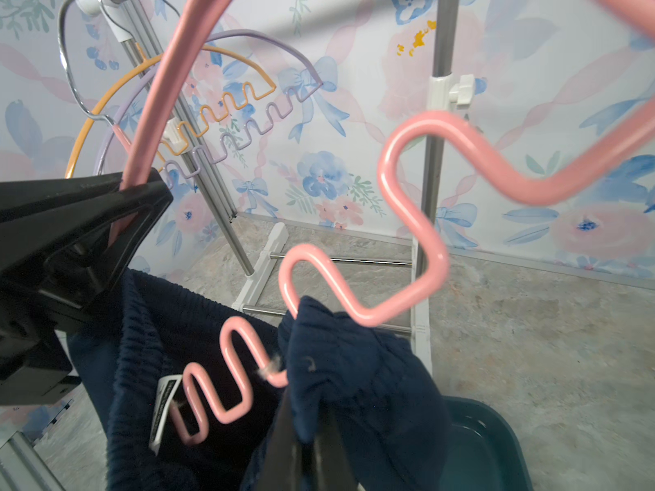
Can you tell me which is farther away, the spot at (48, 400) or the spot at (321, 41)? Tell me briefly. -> That's the spot at (321, 41).
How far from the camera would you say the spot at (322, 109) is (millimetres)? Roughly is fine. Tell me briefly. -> Around 620 mm.
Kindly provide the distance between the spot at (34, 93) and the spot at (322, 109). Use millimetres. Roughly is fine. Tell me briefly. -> Looks like 554 mm.
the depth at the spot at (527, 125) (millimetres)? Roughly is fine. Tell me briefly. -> Close to 495 mm.
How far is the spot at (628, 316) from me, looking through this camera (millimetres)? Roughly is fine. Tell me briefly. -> Roughly 522 mm.
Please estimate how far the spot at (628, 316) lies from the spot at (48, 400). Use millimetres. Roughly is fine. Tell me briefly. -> Approximately 781 mm.
